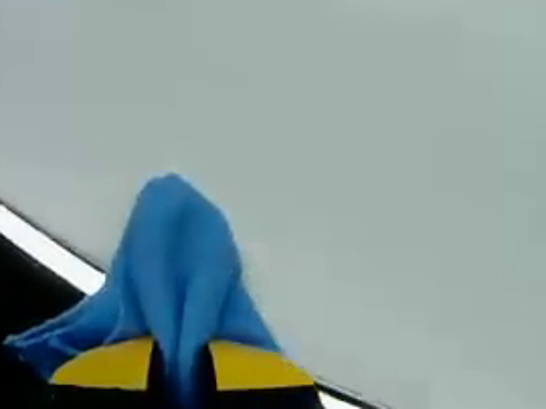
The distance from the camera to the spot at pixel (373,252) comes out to 6.2 inches.
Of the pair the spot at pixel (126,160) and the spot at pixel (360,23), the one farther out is the spot at pixel (360,23).
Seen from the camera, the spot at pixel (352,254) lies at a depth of 6.2 inches.
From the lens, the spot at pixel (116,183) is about 6.4 inches away.
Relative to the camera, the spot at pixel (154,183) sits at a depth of 5.0 inches.
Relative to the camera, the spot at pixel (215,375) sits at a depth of 3.6 inches.
